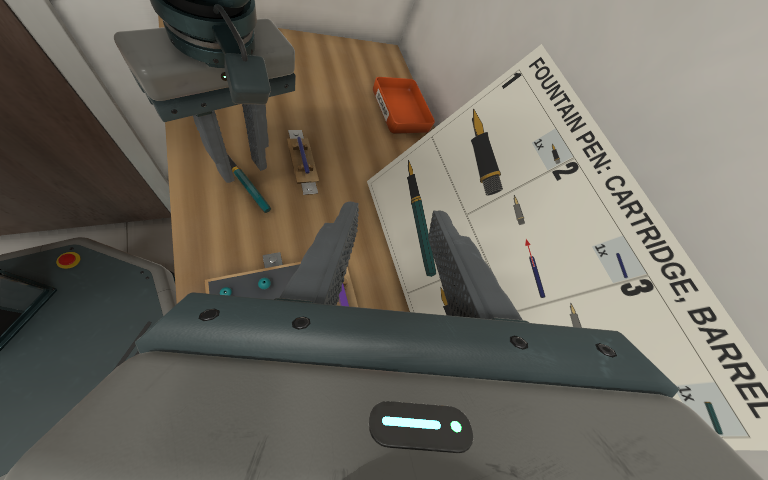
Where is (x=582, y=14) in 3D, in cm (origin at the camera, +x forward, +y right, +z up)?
(33.5, 24.7, 28.1)

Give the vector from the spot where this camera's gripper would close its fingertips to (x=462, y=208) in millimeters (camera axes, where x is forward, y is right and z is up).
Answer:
(160, 99, 28)

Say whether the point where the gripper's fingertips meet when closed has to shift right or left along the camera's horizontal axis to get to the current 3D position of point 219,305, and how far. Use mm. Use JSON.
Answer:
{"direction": "left", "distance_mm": 53}

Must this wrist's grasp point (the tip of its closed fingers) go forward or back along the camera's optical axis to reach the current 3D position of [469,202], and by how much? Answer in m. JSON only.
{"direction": "forward", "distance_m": 0.154}

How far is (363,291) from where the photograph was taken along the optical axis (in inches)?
15.98

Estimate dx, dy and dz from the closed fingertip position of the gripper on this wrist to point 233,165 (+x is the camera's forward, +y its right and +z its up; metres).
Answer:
(0.200, -0.236, 0.098)

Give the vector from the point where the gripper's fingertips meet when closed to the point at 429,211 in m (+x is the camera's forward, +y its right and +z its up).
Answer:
(0.191, 0.060, 0.028)

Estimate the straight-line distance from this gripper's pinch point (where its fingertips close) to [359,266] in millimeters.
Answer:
224

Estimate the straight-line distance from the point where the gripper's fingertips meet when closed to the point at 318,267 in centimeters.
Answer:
10.3

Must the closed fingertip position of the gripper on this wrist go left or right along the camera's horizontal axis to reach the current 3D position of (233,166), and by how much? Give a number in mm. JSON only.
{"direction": "left", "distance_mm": 236}

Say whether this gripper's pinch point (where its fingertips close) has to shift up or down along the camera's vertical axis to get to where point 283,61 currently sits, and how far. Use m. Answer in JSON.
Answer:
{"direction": "up", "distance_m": 0.156}

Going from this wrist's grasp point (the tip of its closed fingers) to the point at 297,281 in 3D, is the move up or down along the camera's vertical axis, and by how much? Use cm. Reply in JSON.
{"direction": "down", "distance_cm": 3.1}

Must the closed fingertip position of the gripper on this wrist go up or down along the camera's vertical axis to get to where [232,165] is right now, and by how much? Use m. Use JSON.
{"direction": "up", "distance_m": 0.098}

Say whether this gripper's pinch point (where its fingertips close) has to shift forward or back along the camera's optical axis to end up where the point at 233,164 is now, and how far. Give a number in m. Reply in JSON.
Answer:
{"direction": "forward", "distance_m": 0.201}

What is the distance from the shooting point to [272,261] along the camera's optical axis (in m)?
0.38

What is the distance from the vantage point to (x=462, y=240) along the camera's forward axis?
0.16m

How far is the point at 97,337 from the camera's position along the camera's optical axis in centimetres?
69.5
